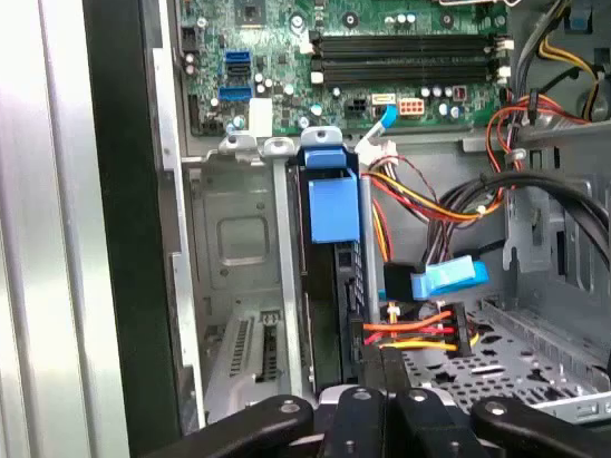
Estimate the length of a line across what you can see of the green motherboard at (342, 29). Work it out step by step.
Actual size ~ 24.4 cm
Edges: (181, 29), (505, 29)
Apparent size = 505 - 181 = 324 px
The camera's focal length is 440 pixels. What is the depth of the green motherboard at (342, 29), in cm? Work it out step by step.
Distance from the camera = focal length * actual size / apparent size = 440 * 24.4 / 324 = 33.1 cm
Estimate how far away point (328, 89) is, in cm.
32.5
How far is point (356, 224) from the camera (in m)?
0.190
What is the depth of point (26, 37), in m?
0.306
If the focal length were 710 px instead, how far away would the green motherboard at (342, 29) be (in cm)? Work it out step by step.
Distance from the camera = focal length * actual size / apparent size = 710 * 24.4 / 324 = 53.5 cm
